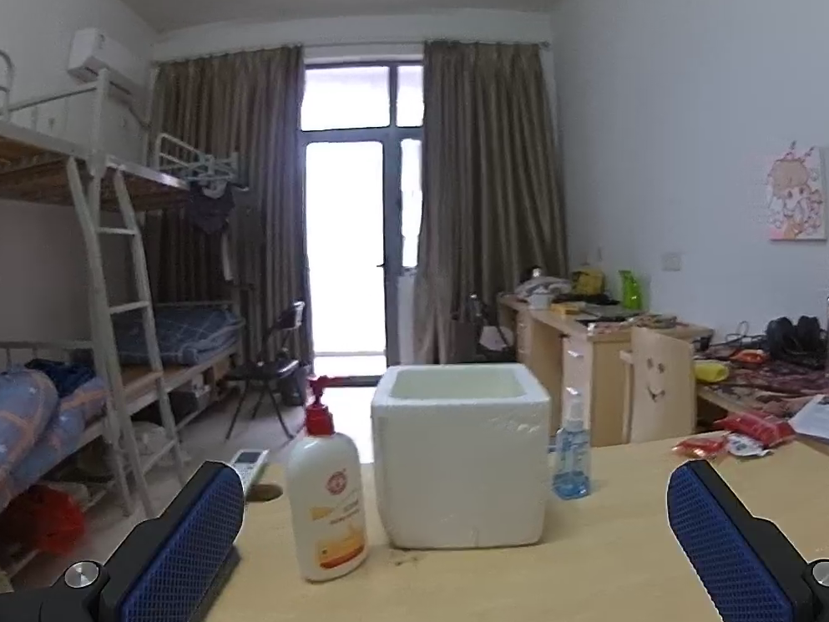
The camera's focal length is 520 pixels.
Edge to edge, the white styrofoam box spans 0.165 m.
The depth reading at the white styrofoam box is 0.471 m.
